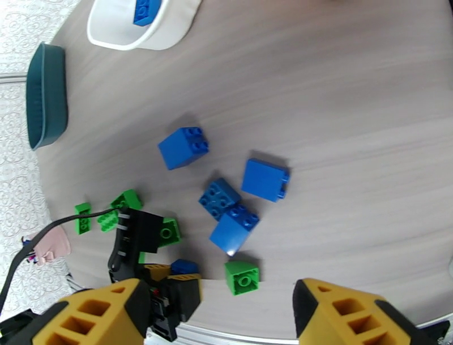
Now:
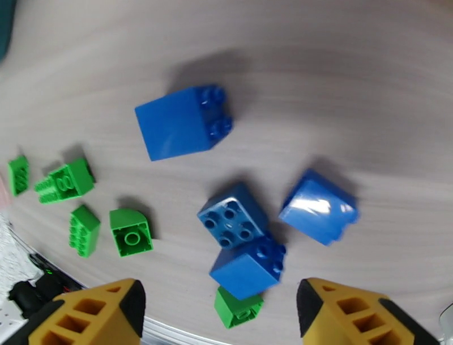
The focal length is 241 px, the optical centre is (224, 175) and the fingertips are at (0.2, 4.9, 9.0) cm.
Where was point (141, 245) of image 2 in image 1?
[172, 237]
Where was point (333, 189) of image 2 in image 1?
[269, 165]
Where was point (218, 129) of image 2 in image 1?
[197, 146]
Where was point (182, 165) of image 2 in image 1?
[190, 177]
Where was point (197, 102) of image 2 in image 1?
[183, 134]
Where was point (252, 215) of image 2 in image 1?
[226, 191]
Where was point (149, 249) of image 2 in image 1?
[177, 240]
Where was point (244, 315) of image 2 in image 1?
[246, 282]
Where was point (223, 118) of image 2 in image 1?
[201, 142]
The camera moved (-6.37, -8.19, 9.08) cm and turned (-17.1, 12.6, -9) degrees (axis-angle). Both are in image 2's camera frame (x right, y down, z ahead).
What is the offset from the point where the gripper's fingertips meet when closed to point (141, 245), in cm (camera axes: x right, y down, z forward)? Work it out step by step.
Same point in image 1: (172, 237)
Lens distortion: small
Corrected for the turn = (172, 237) rotated by (17.1, -12.6, 9) degrees = (111, 152)
Parallax in y = 152 − 245 = -93 px
Pixels from centre = 152 − 175 = -23 px
Depth = (focal length × move down − pixels from centre × move ahead) / parallax = (241 × (-8.19) − (-23) × 9.08) / (-93) = (-1973.79 − (-208.84)) / (-93) = -1764.95 / (-93) = 19.0 cm
Right of the camera ≈ -7.1 cm
Down from the camera ≈ 5.9 cm
From the fingertips = (right, down, depth) − fingertips = (-7.1, 5.9, 19.0) − (0.2, 4.9, 9.0) = (-7.3, 1.0, 10.0) cm
Between the fingers? no
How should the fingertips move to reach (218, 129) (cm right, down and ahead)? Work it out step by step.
Same point in image 1: (197, 146)
Lens distortion: small
Corrected for the turn = (197, 146) rotated by (17.1, -12.6, 9) degrees = (148, 55)
Parallax in y = 55 − 129 = -74 px
Pixels from centre = 55 − 175 = -120 px
Depth = (focal length × move down − pixels from centre × move ahead) / parallax = (241 × (-8.19) − (-120) × 9.08) / (-74) = (-1973.79 − (-1089.6)) / (-74) = -884.19 / (-74) = 11.9 cm
Right of the camera = (x − centre x) × depth / focal length = (218 − 224) × 11.9 / 241 = -0.3 cm
Down from the camera = (y − centre y) × depth / focal length = (129 − 175) × 11.9 / 241 = -2.3 cm
From the fingertips = (right, down, depth) − fingertips = (-0.3, -2.3, 11.9) − (0.2, 4.9, 9.0) = (-0.5, -7.2, 2.9) cm
Between the fingers? no
